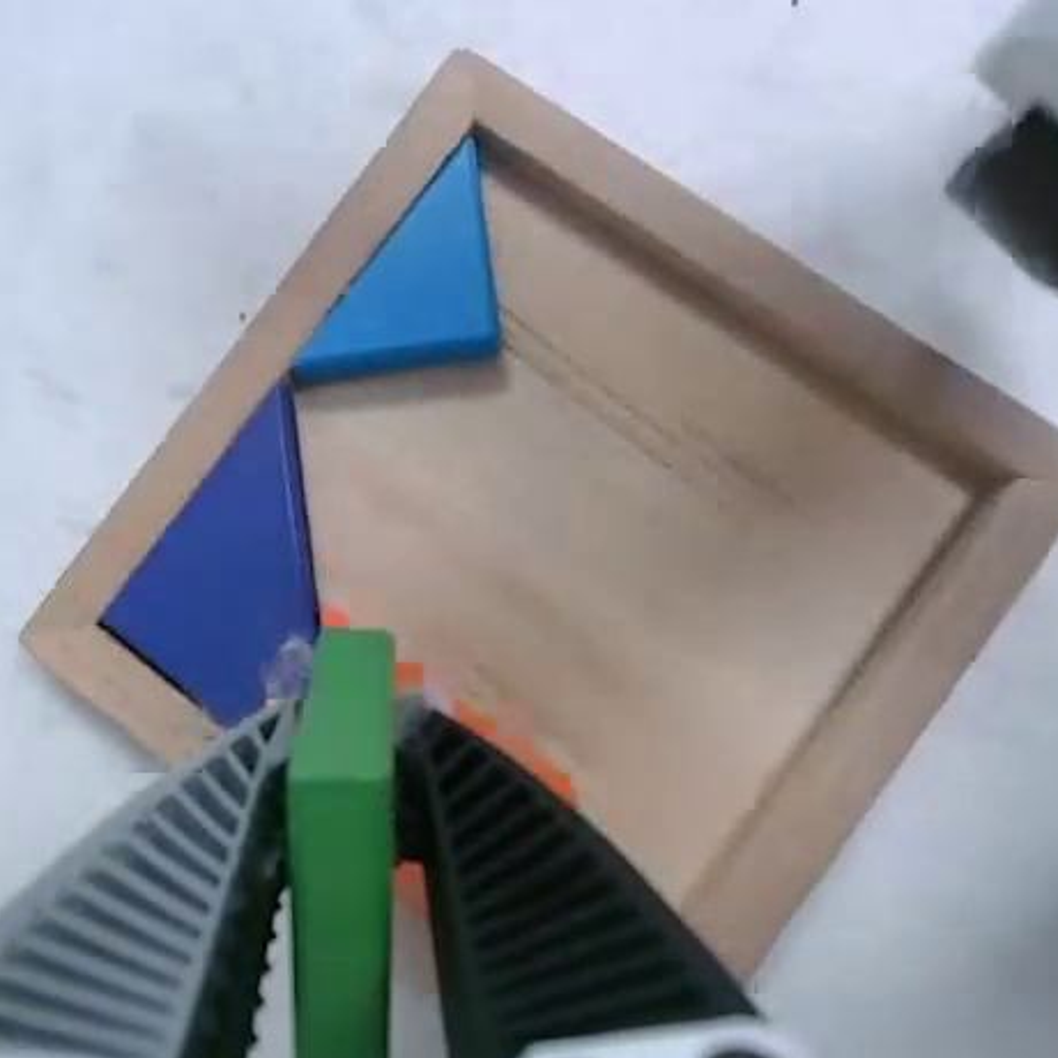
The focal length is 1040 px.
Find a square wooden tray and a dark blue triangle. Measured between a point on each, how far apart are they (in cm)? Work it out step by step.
Square wooden tray: at (711, 539), depth ≈ 17.1 cm
Dark blue triangle: at (219, 592), depth ≈ 17.3 cm
Gap across the image ≈ 8.2 cm
Depth gap = 17.3 − 17.1 = 0.2 cm
Distance = √(gap across the image² + depth gap²) = √(8.2² + 0.2²) = 8.2 cm
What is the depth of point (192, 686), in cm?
17.1
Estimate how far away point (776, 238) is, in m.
0.18
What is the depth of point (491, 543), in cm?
17.5
